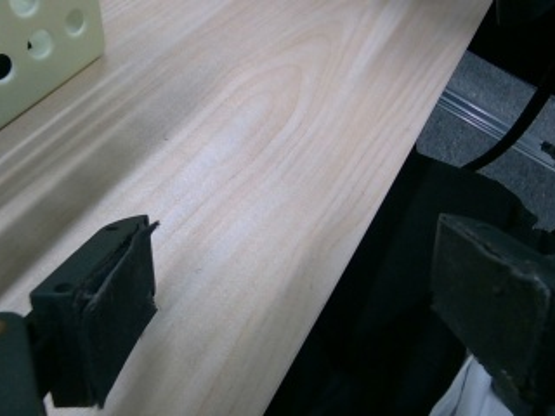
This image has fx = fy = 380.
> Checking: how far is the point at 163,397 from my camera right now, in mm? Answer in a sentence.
The camera is separated from the point at 163,397 by 96 millimetres.
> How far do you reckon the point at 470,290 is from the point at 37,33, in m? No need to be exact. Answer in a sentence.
The point at 470,290 and the point at 37,33 sit about 0.14 metres from each other.
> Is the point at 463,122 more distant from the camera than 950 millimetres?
yep
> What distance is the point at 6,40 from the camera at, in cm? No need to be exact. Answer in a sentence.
Looking through the camera, the point at 6,40 is about 10 centimetres away.
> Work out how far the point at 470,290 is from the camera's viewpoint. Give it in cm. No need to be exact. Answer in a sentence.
Seen from the camera, the point at 470,290 lies at a depth of 7 centimetres.
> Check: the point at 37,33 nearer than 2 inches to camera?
nope
